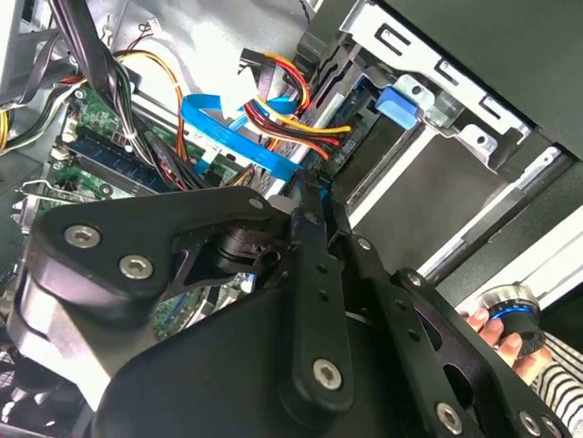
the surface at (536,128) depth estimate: 5 inches
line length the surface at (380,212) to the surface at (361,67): 6 inches
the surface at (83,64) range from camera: 7 inches
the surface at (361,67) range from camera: 6 inches
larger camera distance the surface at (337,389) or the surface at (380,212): the surface at (380,212)
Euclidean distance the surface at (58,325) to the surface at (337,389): 2 inches
